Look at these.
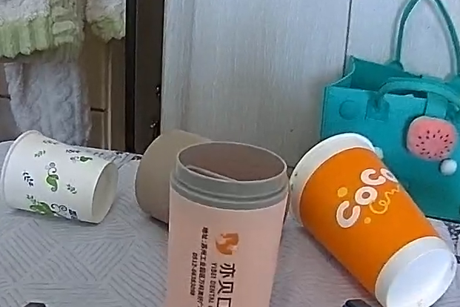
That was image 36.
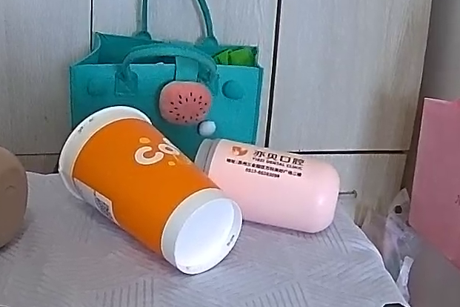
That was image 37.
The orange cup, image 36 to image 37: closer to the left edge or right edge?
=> left edge
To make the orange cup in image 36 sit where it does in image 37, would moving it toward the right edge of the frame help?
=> no
